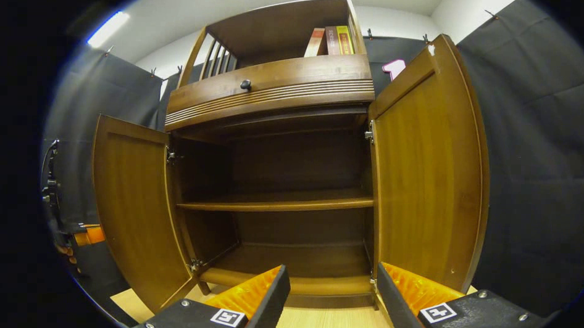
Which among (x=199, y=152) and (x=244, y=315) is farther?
(x=199, y=152)

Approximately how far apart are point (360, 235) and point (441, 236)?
626 millimetres

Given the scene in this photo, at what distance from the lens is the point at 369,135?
0.383m

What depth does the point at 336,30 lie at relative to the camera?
0.584 m

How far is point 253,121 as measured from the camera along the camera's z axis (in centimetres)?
46.5

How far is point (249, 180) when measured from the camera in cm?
81.0

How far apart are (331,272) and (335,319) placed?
18.2cm

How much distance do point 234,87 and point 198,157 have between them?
0.315 meters

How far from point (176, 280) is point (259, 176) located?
0.555m

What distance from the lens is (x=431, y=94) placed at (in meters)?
0.157

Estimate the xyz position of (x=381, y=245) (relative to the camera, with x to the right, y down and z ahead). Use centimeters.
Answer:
(18.8, 20.1, 36.2)

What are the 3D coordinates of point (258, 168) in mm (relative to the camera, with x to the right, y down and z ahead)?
(-139, 18, 804)

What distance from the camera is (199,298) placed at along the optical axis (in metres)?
0.500

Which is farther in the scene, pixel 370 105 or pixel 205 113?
pixel 205 113

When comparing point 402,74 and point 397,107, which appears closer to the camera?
point 402,74

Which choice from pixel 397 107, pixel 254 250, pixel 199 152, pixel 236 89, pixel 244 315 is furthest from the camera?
pixel 254 250

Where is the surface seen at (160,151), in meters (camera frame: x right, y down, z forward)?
(-0.382, -0.044, 0.477)

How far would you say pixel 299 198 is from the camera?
517 mm

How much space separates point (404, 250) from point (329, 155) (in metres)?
0.528

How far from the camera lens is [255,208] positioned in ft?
1.466

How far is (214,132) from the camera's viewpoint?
56.5cm

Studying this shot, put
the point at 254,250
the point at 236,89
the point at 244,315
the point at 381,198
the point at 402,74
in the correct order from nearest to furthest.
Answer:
the point at 244,315 → the point at 402,74 → the point at 381,198 → the point at 236,89 → the point at 254,250

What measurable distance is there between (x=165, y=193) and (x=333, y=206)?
47.0cm
